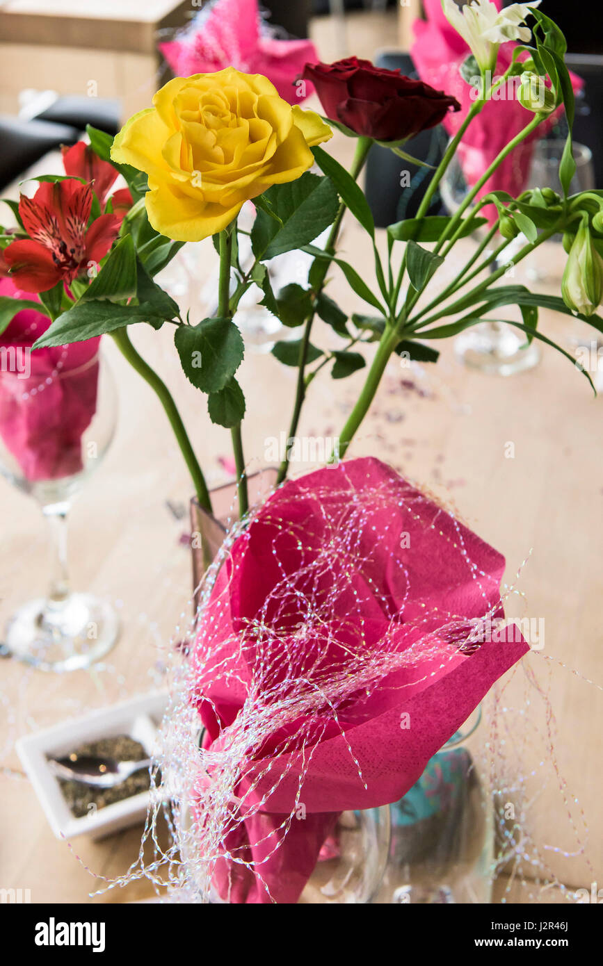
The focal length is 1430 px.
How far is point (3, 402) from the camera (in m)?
0.83
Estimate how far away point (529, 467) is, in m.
1.07
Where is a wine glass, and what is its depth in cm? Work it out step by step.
Pixel: (499, 336)
Opposite edges: (487, 372), (541, 140)
Apparent span = √((541 - 487)² + (372 - 140)²) = 238 px
Real span ≈ 20.0 cm
Distance from the camera = focal length · real span / apparent span = 1430 · 20.0 / 238 = 120.2 cm
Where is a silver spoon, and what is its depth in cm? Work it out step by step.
Pixel: (94, 769)
Opposite edges: (50, 768), (148, 767)
Apparent span = √((148 - 50)² + (768 - 767)²) = 98 px
Real span ≈ 5.6 cm
Distance from the camera = focal length · real span / apparent span = 1430 · 5.6 / 98 = 81.7 cm
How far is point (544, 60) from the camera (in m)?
0.61
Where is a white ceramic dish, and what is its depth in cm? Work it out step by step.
Pixel: (71, 739)
Opposite edges: (47, 819), (163, 691)
Apparent span = √((163 - 47)² + (819 - 691)²) = 173 px
Real span ≈ 9.9 cm
Distance from the camera = focal length · real span / apparent span = 1430 · 9.9 / 173 = 81.8 cm
